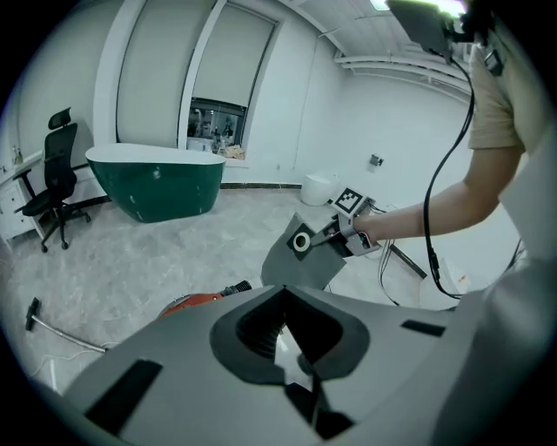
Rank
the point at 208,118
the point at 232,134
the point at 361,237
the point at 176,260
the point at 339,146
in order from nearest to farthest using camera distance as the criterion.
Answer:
the point at 361,237 < the point at 176,260 < the point at 208,118 < the point at 232,134 < the point at 339,146

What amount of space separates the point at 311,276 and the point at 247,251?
0.778m

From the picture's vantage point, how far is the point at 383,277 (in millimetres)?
1176

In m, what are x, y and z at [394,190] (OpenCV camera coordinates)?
(1.652, -0.481, 1.551)

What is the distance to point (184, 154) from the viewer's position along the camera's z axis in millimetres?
1099

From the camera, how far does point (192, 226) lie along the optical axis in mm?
1051

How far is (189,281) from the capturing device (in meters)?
0.684

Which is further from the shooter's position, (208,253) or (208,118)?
(208,118)

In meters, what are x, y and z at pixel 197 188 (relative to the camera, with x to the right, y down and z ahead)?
(-0.716, -0.298, 1.005)

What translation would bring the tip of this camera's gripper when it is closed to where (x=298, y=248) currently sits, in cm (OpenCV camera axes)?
(4.4, 2.7, 29.7)

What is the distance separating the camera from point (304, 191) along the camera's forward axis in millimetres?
2059

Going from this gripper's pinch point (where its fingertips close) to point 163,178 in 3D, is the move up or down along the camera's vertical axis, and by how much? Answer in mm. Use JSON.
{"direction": "up", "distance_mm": 386}

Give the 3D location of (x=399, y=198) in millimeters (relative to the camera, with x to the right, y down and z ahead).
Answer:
(1702, -363, 1523)

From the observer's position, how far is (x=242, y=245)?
1.066 metres

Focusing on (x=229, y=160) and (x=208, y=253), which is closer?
(x=208, y=253)

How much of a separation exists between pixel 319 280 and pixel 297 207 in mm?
1637

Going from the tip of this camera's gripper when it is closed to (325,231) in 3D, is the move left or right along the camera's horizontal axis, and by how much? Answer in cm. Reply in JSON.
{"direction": "right", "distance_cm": 10.9}

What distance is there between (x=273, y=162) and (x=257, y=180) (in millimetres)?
397

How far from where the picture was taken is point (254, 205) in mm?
1647

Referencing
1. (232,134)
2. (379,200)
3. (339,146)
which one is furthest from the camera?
(339,146)

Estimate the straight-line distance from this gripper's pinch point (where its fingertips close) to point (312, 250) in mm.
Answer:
273

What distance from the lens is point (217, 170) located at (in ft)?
3.436

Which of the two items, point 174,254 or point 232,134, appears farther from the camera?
point 232,134

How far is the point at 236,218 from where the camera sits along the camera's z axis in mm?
1336

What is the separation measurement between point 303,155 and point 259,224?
5.283ft

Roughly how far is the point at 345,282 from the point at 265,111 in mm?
2189

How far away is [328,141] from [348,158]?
20.83 inches
